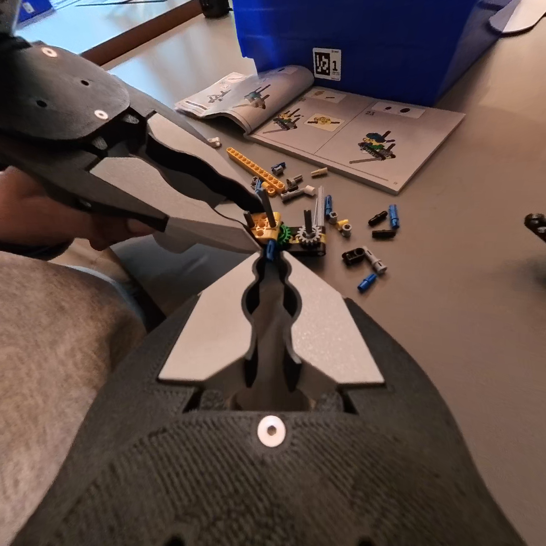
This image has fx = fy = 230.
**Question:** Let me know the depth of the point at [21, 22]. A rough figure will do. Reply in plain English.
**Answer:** I'd say 47 inches.

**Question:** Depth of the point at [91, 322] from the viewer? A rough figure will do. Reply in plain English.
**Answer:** I'd say 6 inches.

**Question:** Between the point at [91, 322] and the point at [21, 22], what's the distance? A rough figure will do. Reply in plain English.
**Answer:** About 82 inches.

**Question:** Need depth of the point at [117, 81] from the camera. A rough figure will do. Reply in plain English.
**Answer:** It's roughly 5 inches from the lens.

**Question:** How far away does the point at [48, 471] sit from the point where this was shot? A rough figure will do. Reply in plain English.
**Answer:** Somewhere near 4 inches.

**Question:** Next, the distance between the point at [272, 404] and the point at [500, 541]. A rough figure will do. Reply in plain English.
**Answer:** I get 4 inches.

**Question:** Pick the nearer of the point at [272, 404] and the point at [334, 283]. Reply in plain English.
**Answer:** That would be the point at [272, 404].

